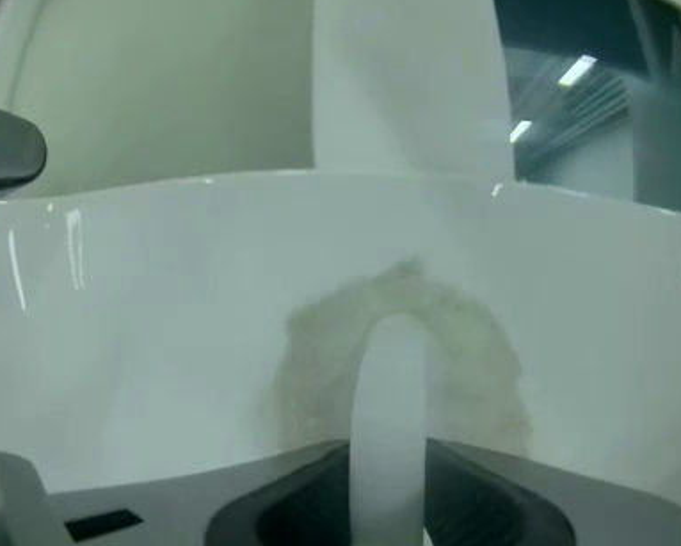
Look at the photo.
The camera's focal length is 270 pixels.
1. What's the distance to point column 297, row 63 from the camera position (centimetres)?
~43.2 cm
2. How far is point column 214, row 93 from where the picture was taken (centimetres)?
~46.9 cm
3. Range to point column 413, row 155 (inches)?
~9.7 in
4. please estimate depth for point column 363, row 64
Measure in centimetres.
~22.9 cm
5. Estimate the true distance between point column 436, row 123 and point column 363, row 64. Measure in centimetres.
~9.1 cm
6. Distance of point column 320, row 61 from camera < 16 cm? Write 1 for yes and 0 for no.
0
